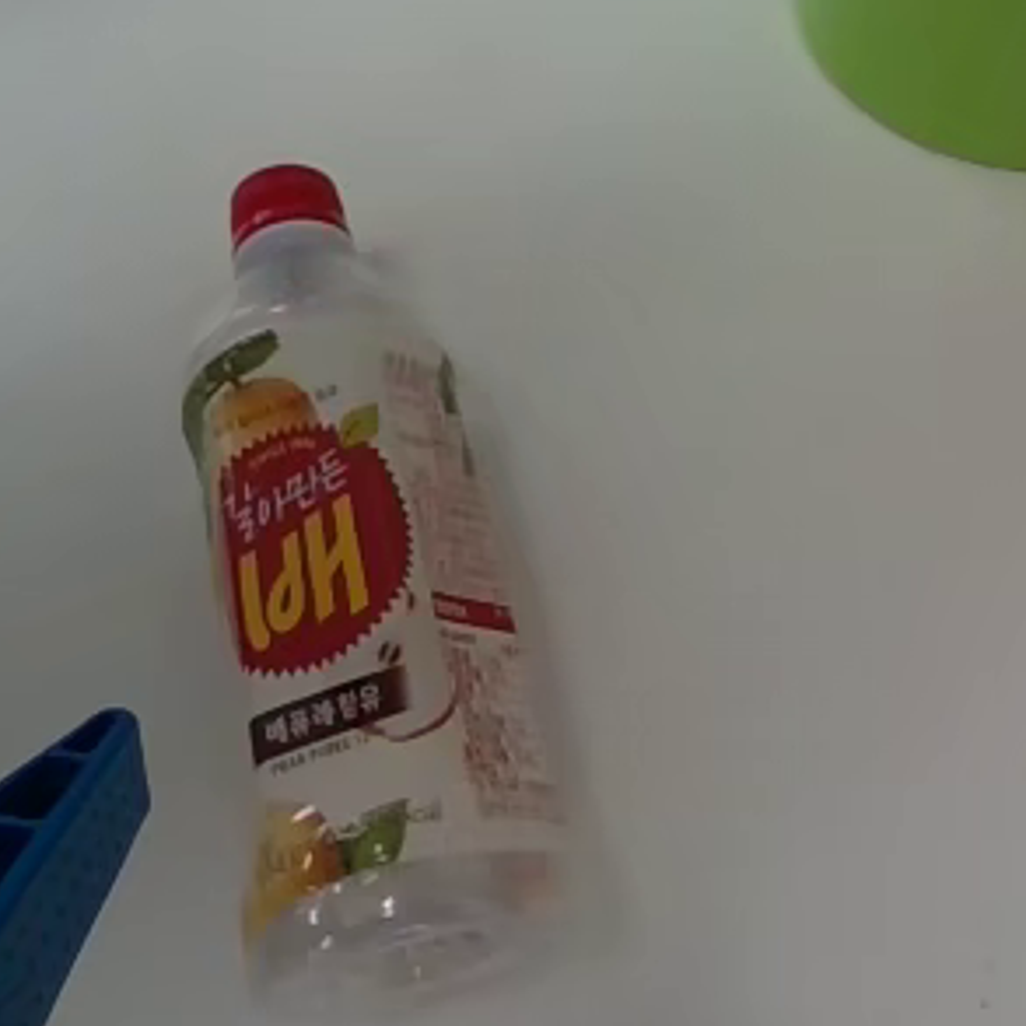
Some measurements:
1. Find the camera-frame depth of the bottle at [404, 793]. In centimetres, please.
~26.4 centimetres
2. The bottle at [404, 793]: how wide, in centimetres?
~6.4 centimetres
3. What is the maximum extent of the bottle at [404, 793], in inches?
~8.3 inches
